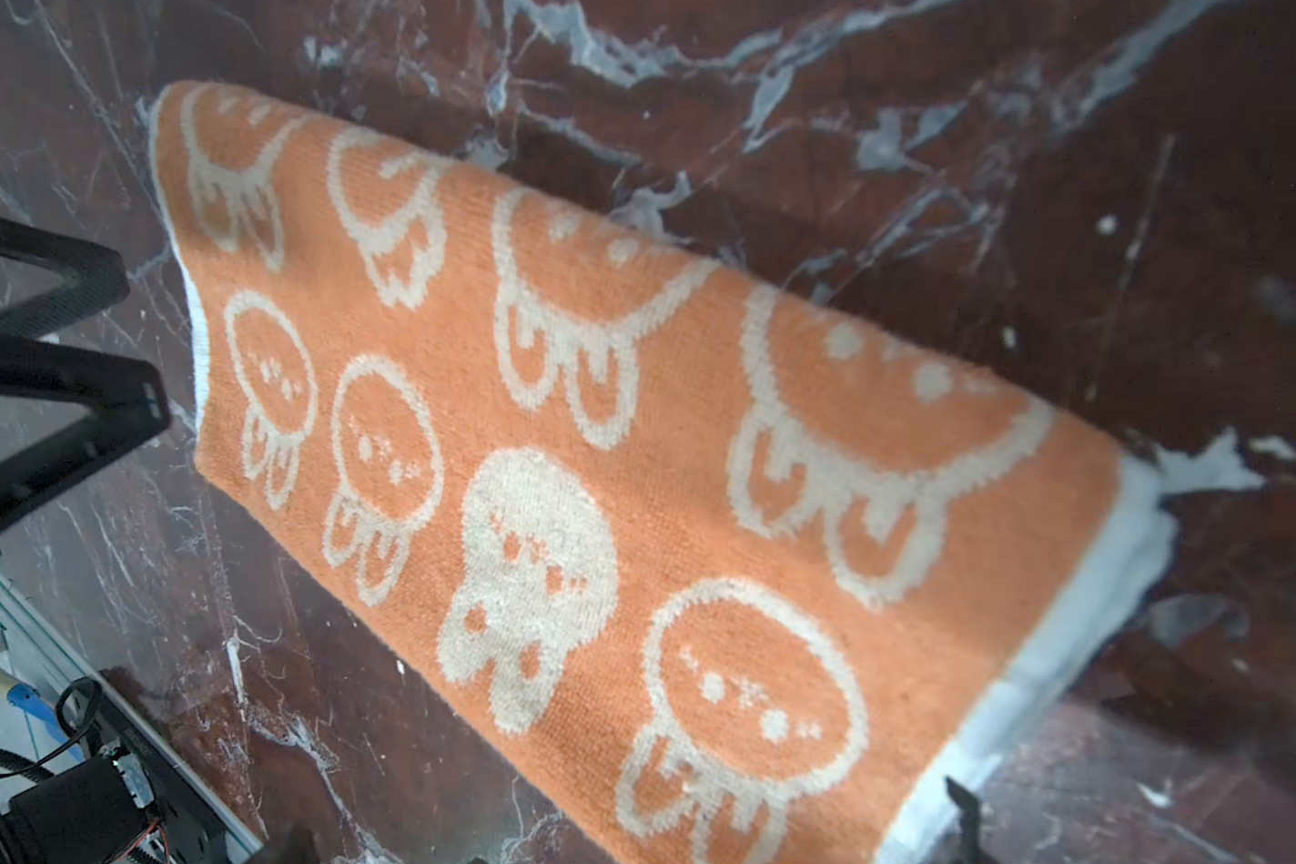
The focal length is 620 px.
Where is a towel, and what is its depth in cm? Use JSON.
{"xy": [727, 543], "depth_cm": 12.3}
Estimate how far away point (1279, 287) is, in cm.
8.5
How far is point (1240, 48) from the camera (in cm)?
8.2
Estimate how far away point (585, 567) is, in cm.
14.6
